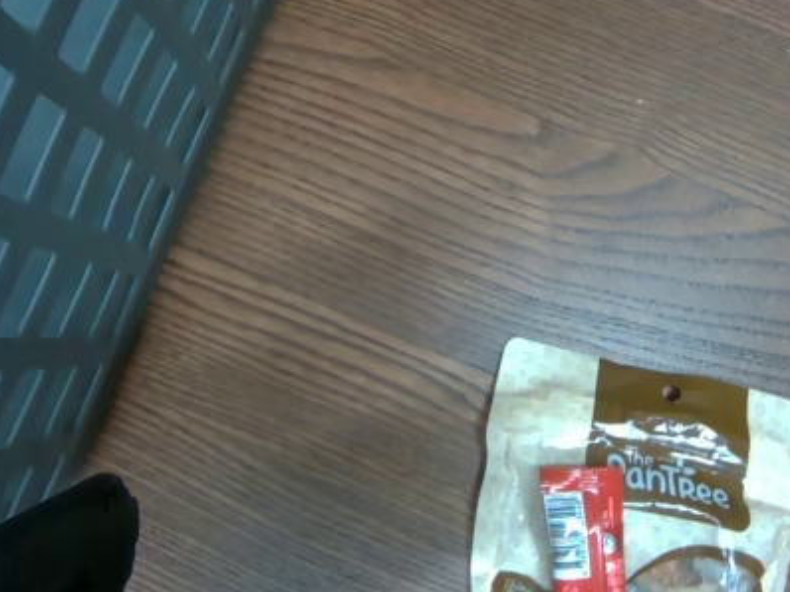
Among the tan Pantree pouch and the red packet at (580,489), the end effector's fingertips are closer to the red packet.
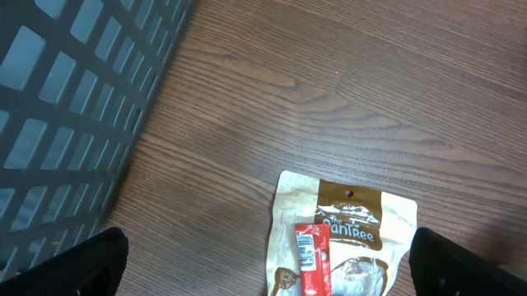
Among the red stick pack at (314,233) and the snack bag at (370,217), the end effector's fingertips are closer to the red stick pack.
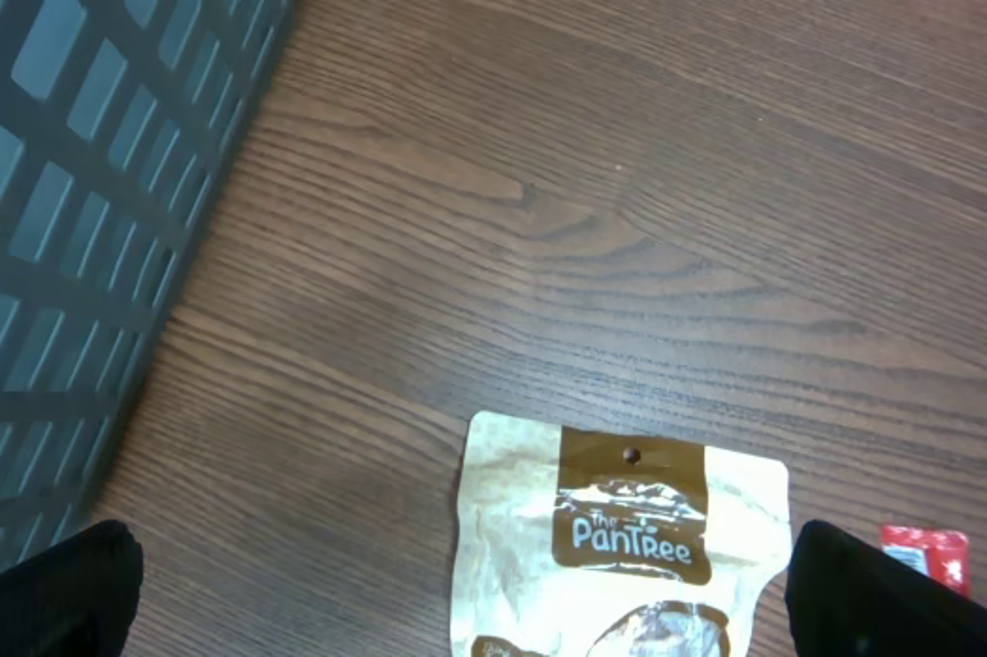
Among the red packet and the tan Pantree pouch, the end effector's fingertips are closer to the tan Pantree pouch.
